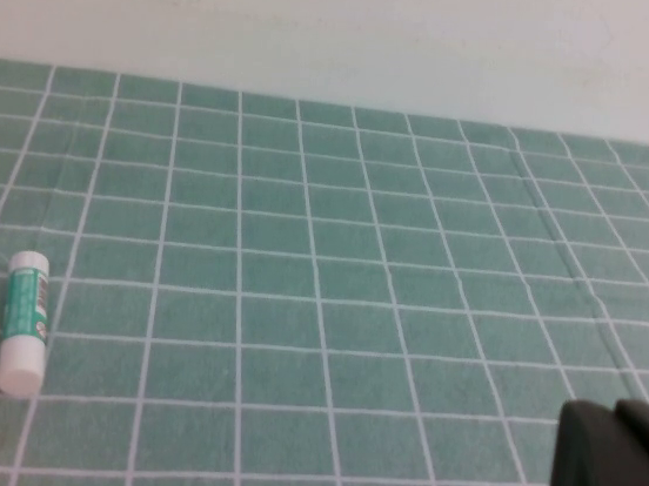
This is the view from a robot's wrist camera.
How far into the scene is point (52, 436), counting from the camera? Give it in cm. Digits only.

32.1

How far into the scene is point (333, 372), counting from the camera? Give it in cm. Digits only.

38.5

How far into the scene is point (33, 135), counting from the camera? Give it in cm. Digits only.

49.0

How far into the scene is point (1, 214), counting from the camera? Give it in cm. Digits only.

42.5

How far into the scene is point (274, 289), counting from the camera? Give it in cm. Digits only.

42.4

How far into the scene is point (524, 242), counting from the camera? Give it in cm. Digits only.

51.8

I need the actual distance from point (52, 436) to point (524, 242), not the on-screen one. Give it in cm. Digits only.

34.4

